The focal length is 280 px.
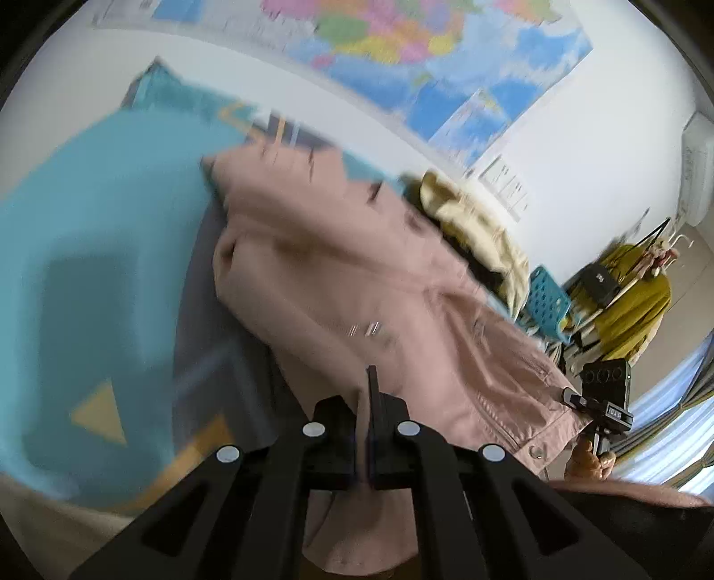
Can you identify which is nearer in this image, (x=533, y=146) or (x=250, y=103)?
(x=250, y=103)

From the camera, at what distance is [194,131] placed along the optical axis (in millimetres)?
292

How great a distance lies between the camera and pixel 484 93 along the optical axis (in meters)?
0.402

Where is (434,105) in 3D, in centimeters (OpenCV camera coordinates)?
(15.6, -40.6, 42.8)

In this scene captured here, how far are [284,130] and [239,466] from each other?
51.5 cm

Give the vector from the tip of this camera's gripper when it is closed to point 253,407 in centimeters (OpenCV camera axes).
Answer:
(-6.1, 2.5, 1.7)

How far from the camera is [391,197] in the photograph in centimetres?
48.1

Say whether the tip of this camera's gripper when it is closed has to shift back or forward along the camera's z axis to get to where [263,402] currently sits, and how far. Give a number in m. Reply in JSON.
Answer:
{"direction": "forward", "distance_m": 0.023}

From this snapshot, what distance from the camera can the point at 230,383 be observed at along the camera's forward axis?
0.481 feet

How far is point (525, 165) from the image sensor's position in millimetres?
559

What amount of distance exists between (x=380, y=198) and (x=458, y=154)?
0.256 meters

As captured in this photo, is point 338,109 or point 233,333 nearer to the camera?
point 233,333

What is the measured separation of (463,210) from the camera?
1.688 feet

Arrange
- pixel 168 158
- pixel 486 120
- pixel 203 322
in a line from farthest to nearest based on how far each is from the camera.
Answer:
1. pixel 486 120
2. pixel 168 158
3. pixel 203 322

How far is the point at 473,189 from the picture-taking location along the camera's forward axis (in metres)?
0.611

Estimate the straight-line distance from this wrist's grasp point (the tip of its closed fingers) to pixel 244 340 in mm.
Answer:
86

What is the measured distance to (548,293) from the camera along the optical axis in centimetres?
86.9

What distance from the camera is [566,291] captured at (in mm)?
1124

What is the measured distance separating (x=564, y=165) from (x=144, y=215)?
95.0cm

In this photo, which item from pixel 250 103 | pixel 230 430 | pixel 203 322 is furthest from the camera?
pixel 250 103

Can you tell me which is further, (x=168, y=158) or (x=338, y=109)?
(x=338, y=109)

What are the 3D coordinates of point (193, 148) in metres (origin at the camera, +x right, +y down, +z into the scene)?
(-0.210, -0.203, 0.263)

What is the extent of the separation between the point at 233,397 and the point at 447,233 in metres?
0.508

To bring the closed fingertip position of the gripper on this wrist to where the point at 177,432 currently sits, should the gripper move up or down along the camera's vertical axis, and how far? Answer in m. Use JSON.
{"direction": "down", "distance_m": 0.032}

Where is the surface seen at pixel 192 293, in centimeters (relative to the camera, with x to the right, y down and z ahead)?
(-11.3, -0.9, 16.4)

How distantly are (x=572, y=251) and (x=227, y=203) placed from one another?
125.2 cm

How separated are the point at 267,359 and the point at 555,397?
31.7 centimetres
